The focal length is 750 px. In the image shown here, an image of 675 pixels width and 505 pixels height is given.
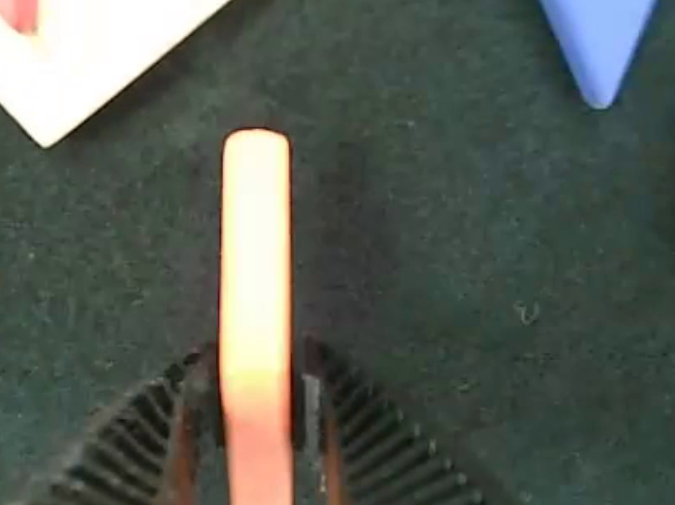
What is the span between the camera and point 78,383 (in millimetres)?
151

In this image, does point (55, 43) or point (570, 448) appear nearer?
point (55, 43)

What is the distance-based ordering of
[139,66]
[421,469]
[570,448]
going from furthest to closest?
[570,448]
[139,66]
[421,469]

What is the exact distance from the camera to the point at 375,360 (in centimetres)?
15.5

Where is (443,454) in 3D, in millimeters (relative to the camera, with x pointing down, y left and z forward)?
(27, -14, 100)

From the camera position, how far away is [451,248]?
0.477 ft

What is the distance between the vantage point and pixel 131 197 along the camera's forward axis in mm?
136

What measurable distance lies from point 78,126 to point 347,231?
0.171 ft

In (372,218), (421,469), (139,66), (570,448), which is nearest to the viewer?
(421,469)

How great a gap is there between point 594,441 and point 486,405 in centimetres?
2.7

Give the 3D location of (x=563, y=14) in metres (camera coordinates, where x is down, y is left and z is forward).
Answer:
(-0.037, -0.035, 0.120)

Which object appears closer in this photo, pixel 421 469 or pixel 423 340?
pixel 421 469

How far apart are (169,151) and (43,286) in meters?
0.037

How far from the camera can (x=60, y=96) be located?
12.0cm

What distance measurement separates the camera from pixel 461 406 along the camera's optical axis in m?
0.161

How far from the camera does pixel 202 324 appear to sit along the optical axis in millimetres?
148

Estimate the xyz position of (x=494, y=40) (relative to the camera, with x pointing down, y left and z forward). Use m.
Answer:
(-0.036, -0.027, 0.130)

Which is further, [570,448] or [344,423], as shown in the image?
[570,448]

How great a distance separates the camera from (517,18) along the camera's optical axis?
0.422ft

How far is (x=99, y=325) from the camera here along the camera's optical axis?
5.76 inches

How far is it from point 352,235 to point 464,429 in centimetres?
5.3

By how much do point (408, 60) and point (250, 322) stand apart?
53 mm

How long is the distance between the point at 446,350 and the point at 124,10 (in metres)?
0.089
